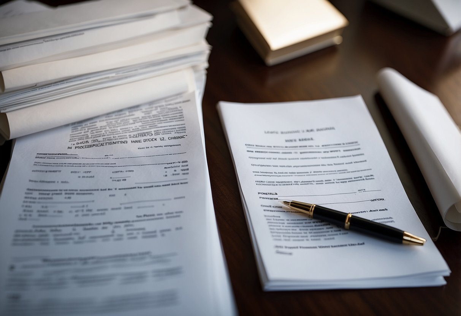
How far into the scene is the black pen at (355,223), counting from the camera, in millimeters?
477 mm
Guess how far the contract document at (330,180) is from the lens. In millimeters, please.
520 mm
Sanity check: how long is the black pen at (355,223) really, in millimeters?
136 mm
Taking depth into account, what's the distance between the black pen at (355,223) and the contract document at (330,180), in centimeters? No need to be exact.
6 cm
